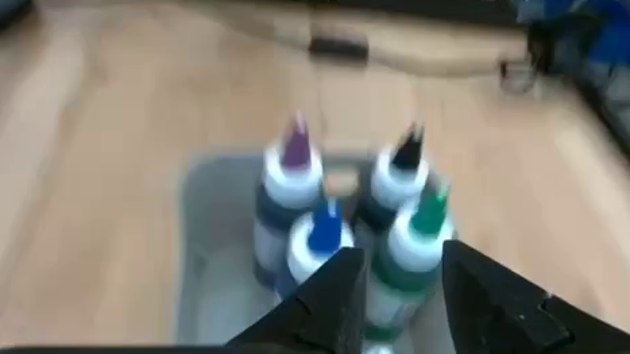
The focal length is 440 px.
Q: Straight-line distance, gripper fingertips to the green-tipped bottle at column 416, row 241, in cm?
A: 9
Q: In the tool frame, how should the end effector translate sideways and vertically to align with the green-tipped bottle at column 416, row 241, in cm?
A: right by 1, down by 4
